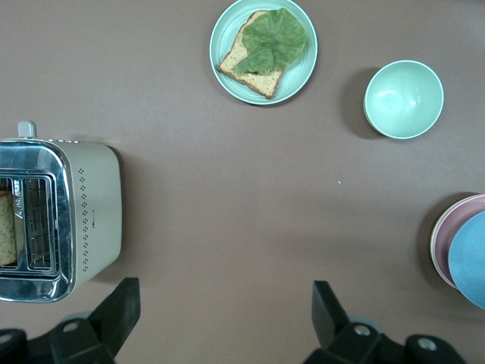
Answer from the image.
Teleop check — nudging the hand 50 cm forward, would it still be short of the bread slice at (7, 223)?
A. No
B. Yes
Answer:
A. No
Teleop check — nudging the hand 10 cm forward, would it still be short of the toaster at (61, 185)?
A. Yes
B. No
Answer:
A. Yes
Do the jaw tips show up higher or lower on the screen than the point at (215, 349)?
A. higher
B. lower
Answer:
A. higher
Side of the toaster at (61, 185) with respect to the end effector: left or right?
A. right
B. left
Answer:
B. left
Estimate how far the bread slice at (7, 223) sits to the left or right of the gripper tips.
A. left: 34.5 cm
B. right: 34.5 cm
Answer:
A. left: 34.5 cm
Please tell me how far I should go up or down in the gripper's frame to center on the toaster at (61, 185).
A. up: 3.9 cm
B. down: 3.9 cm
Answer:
A. up: 3.9 cm
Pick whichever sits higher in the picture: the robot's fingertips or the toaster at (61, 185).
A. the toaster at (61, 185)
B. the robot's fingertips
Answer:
A. the toaster at (61, 185)
